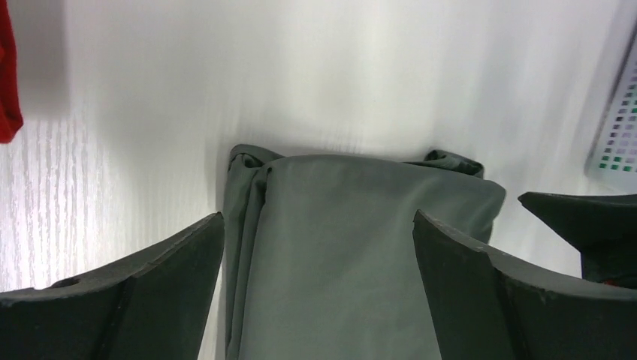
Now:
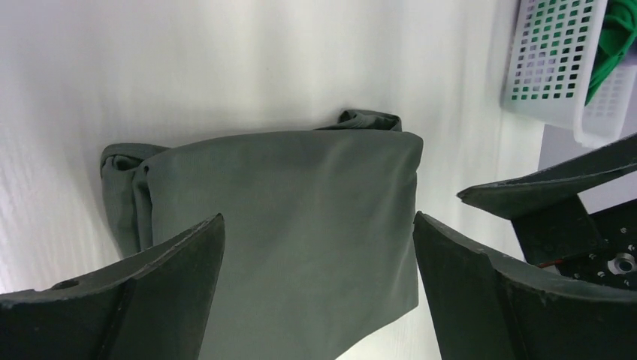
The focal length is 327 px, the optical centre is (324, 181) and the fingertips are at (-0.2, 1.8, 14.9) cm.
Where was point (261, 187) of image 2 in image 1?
[351, 207]
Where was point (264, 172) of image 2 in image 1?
[356, 193]
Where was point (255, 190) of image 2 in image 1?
[345, 207]
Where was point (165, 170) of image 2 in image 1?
[281, 174]
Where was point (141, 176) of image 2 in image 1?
[262, 175]
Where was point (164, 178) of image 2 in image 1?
[279, 181]
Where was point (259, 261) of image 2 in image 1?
[334, 274]
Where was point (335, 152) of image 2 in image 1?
[421, 187]
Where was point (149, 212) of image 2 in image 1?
[259, 208]
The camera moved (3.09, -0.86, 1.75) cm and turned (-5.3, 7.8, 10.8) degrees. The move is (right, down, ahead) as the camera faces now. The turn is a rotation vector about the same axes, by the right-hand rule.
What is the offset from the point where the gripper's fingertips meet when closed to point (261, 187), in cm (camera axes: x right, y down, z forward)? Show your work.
In image 1: (351, 207)
Lens distortion: small
Without the rotation = (351, 207) rotated by (5.3, -7.8, -10.8) degrees = (308, 175)
Parallax in x = 308 - 261 = 47 px
Pixels from centre = 308 - 324 = -16 px
Depth = (focal length * move right - pixels from centre * move ahead) / parallax = (327 * 3.09 - (-16) * 1.75) / 47 = (1010.43 - (-28)) / 47 = 1038.43 / 47 = 22.1 cm
Right of the camera = (x - centre x) * depth / focal length = (261 - 324) * 22.1 / 327 = -4.3 cm
Down from the camera = (y - centre y) * depth / focal length = (187 - 181) * 22.1 / 327 = 0.4 cm
From the fingertips = (right, down, depth) - fingertips = (-4.3, 0.4, 22.1) - (-0.2, 1.8, 14.9) = (-4.1, -1.4, 7.2) cm
Between the fingers? no
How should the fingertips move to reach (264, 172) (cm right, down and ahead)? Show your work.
In image 1: (356, 193)
Lens distortion: small
Without the rotation = (356, 193) rotated by (5.3, -7.8, -10.8) degrees = (310, 161)
Parallax in x = 310 - 264 = 46 px
Pixels from centre = 310 - 324 = -14 px
Depth = (focal length * move right - pixels from centre * move ahead) / parallax = (327 * 3.09 - (-14) * 1.75) / 46 = (1010.43 - (-24.5)) / 46 = 1034.93 / 46 = 22.5 cm
Right of the camera = (x - centre x) * depth / focal length = (264 - 324) * 22.5 / 327 = -4.1 cm
Down from the camera = (y - centre y) * depth / focal length = (172 - 181) * 22.5 / 327 = -0.6 cm
From the fingertips = (right, down, depth) - fingertips = (-4.1, -0.6, 22.5) - (-0.2, 1.8, 14.9) = (-3.9, -2.4, 7.6) cm
Between the fingers? no
